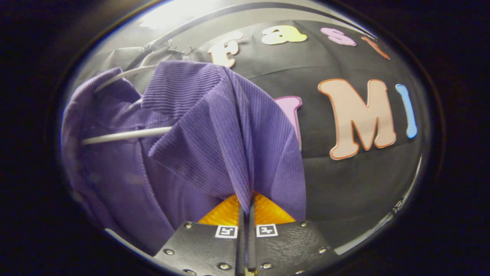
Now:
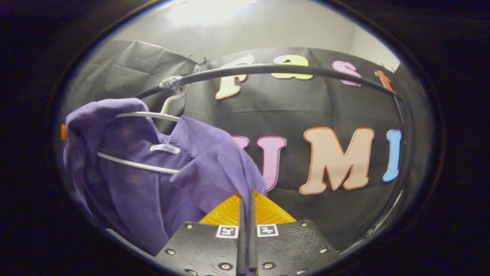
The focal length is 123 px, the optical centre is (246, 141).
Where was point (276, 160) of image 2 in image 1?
[294, 123]
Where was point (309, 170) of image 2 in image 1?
[335, 128]
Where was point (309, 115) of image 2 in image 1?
[316, 70]
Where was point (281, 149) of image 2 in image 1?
[297, 109]
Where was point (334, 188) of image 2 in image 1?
[366, 147]
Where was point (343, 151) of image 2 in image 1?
[365, 103]
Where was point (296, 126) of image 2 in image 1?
[306, 83]
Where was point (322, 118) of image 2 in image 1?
[331, 71]
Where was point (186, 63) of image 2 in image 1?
[172, 56]
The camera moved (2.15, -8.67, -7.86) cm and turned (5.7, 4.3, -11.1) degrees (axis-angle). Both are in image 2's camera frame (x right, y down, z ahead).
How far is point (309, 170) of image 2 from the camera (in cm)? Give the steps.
Match in image 1: (335, 128)
Lens distortion: too large to triangulate
Depth ≈ 42.2 cm
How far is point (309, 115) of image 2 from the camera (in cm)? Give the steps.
Match in image 1: (316, 70)
Lens distortion: too large to triangulate
Depth ≈ 45.3 cm
